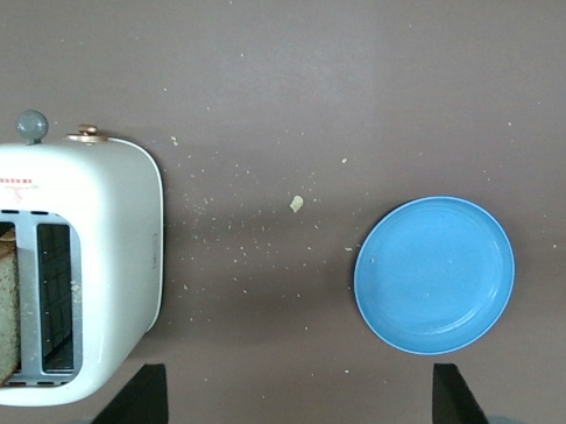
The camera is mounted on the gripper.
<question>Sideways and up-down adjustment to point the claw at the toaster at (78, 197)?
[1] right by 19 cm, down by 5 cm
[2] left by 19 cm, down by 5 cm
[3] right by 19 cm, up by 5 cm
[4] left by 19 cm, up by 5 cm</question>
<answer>4</answer>
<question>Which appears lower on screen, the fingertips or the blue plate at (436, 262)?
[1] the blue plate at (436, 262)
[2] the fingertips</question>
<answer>2</answer>
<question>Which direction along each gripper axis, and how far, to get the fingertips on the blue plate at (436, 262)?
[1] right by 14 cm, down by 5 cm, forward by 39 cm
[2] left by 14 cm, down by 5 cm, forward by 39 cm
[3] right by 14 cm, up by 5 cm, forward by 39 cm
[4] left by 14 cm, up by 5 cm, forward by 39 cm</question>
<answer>1</answer>
